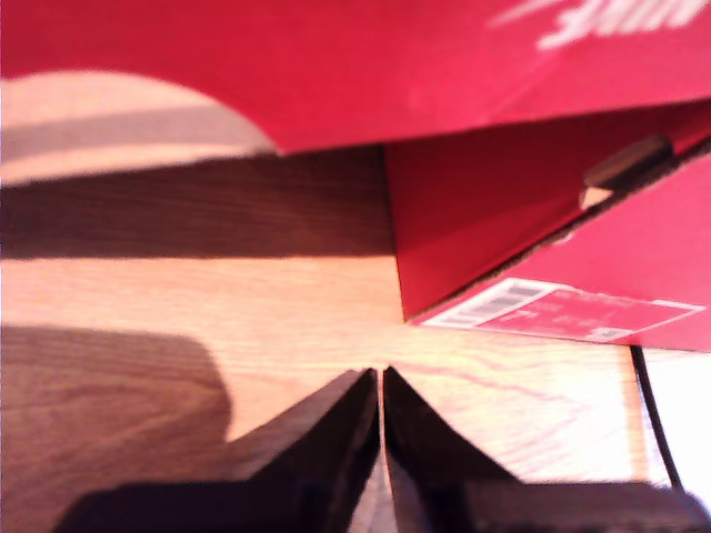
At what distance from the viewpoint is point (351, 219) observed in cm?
18.2

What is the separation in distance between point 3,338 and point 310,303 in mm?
78

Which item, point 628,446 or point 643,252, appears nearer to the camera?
point 643,252

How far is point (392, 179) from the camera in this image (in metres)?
0.192

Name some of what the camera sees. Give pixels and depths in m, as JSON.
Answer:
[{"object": "lid", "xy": [334, 67], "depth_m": 0.062}]

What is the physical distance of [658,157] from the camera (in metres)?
0.095

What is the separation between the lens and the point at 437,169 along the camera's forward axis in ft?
0.530

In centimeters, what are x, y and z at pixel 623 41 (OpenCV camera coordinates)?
(3.1, -2.9, 6.2)

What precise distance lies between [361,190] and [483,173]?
0.062m

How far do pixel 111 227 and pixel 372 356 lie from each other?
8.5 centimetres

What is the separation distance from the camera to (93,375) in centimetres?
12.0

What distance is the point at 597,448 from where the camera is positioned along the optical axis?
0.640 feet

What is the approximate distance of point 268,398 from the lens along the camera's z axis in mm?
139

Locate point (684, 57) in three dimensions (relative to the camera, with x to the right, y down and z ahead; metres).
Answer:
(0.041, -0.028, 0.065)

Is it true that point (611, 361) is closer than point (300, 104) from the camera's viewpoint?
No

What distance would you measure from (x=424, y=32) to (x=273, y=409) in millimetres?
108

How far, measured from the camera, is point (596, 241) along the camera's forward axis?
0.118 m

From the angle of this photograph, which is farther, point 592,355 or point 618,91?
point 592,355
